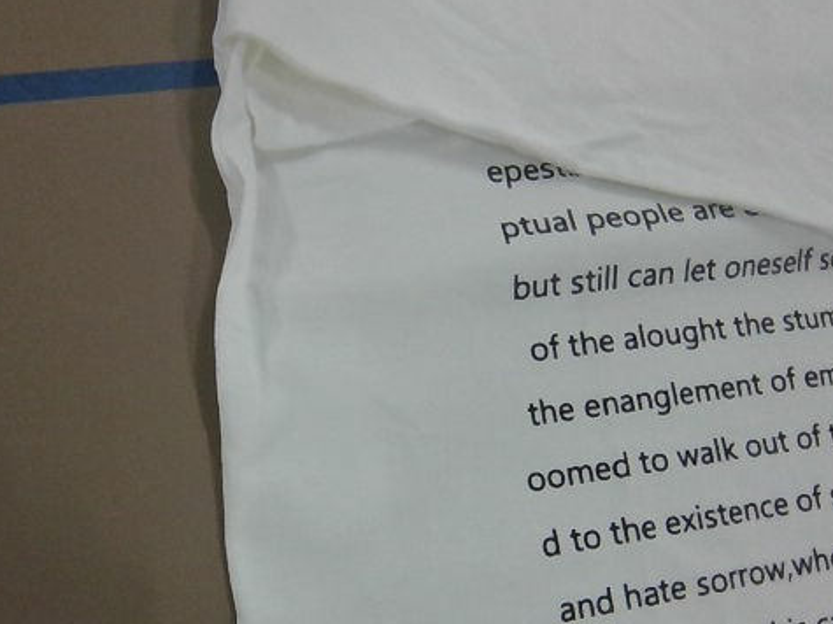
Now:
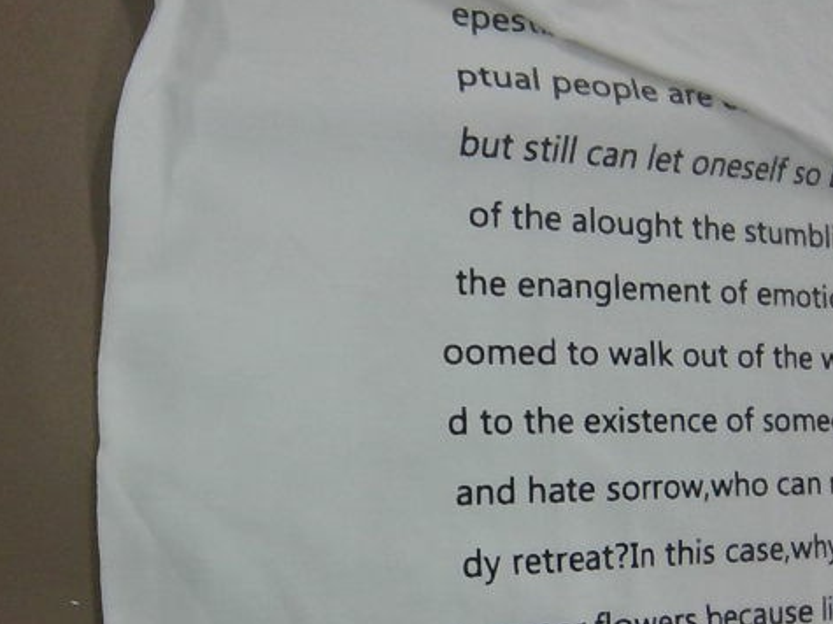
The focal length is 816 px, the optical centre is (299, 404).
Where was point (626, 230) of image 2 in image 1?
[674, 340]
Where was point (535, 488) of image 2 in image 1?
[631, 594]
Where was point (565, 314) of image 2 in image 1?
[632, 427]
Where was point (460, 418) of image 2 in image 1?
[552, 539]
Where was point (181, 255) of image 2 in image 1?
[284, 433]
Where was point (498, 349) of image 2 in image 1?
[577, 470]
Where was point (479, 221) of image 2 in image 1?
[540, 355]
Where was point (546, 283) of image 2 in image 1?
[610, 401]
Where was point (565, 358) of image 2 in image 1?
[638, 468]
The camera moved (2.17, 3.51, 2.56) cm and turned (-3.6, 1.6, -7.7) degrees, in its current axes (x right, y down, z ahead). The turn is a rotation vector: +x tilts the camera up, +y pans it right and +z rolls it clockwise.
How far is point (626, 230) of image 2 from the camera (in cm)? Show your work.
In image 1: (674, 340)
Lens distortion: small
With the camera's turn undone = (674, 340) rotated by (3.6, -1.6, 7.7) degrees = (657, 338)
Disparity in y = 338 - 230 = 108 px
Pixels from centre = 338 - 404 = -66 px
Depth = (focal length · move down - pixels from centre · move ahead) / disparity = (816 · 3.51 - (-66) · 2.56) / 108 = (2864.16 - (-168.96)) / 108 = 3033.12 / 108 = 28.1 cm
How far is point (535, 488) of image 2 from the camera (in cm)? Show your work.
In image 1: (631, 594)
Lens distortion: small
With the camera's turn undone = (631, 594) rotated by (3.6, -1.6, 7.7) degrees = (576, 579)
Disparity in y = 579 - 488 = 91 px
Pixels from centre = 579 - 404 = 175 px
Depth = (focal length · move down - pixels from centre · move ahead) / disparity = (816 · 3.51 - 175 · 2.56) / 91 = (2864.16 - 448) / 91 = 2416.16 / 91 = 26.6 cm
